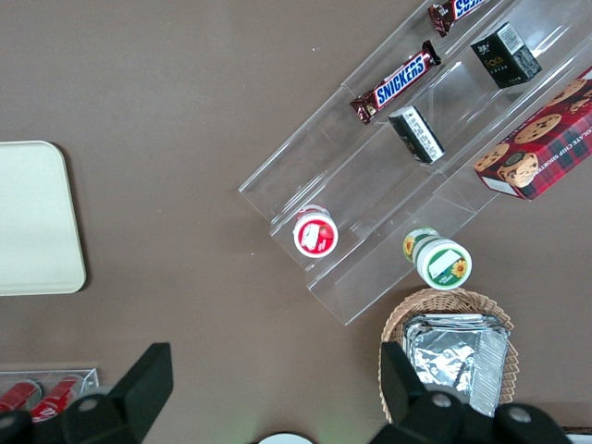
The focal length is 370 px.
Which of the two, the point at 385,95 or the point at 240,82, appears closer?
the point at 385,95

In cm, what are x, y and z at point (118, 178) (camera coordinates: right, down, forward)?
(-29.3, -6.5, 59.1)

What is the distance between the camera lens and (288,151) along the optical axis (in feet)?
1.90

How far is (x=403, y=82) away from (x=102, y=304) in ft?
1.98

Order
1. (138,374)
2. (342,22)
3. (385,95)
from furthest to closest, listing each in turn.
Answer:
(342,22) > (385,95) > (138,374)

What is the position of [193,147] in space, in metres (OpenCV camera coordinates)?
(-0.170, -0.113, 0.580)

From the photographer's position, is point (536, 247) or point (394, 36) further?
point (536, 247)

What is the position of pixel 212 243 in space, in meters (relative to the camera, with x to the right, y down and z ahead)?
(-0.150, 0.041, 0.616)

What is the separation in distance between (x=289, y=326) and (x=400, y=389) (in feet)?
1.84

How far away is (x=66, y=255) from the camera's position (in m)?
0.62

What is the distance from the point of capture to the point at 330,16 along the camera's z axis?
53.9cm

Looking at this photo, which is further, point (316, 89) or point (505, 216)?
point (505, 216)

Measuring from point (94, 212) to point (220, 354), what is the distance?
1.072ft

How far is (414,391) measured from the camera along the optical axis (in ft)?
0.35

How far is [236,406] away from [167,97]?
1.837ft

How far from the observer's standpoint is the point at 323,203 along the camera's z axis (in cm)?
60.5

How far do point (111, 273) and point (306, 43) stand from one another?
0.49 meters

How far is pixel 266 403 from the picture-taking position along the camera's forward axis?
0.69 m

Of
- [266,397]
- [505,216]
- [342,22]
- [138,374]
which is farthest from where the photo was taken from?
[266,397]

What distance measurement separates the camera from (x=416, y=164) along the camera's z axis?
0.59m

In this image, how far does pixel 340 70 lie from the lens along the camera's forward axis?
0.56m

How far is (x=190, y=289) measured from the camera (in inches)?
25.08

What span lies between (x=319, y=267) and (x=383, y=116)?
0.24 metres
